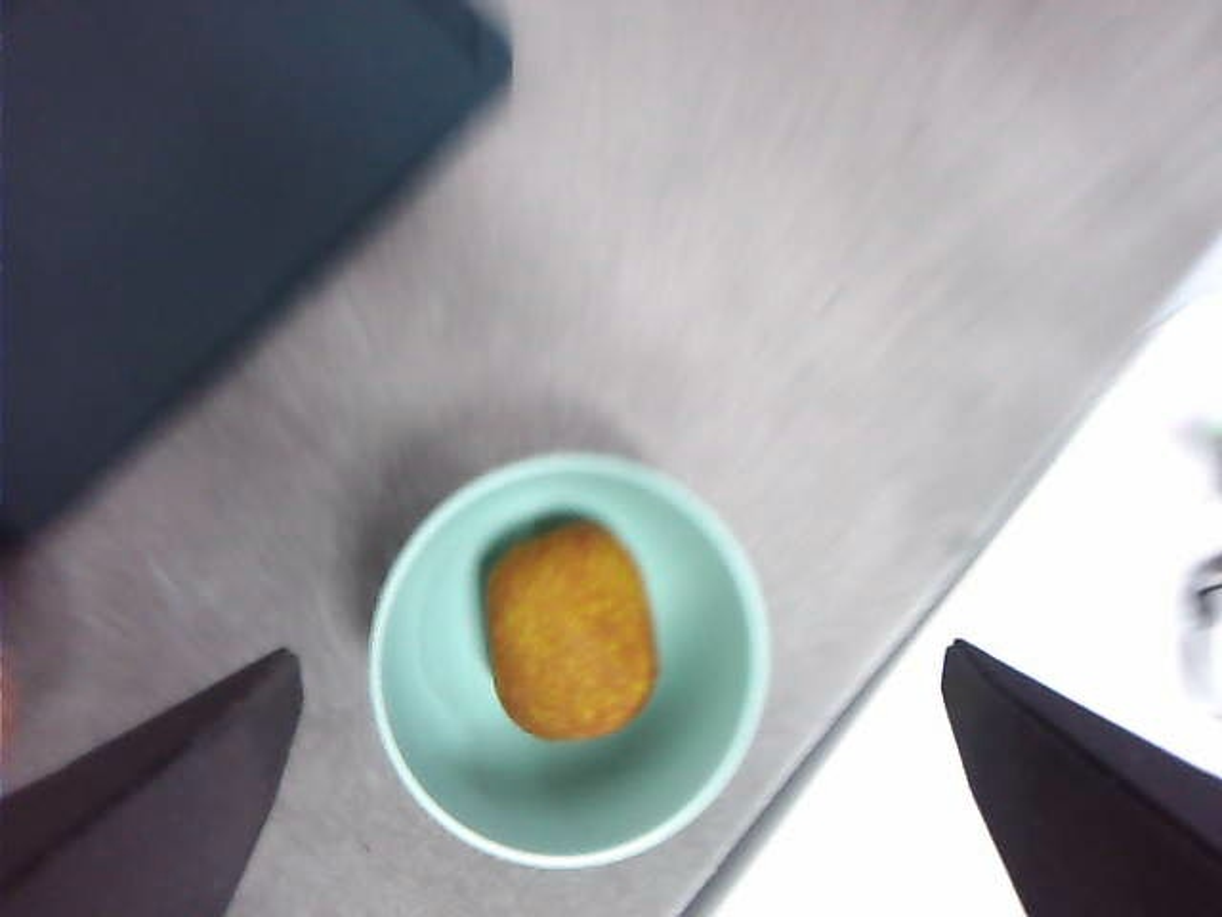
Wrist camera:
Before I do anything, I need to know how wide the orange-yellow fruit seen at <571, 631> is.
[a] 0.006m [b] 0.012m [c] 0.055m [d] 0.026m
c
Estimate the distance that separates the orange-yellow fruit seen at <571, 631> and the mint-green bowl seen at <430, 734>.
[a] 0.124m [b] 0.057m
b
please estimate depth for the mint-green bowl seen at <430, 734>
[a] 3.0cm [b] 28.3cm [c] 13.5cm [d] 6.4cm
b
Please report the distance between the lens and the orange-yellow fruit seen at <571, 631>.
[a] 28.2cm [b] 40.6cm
a
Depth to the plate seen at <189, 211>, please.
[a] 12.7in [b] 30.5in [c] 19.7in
a
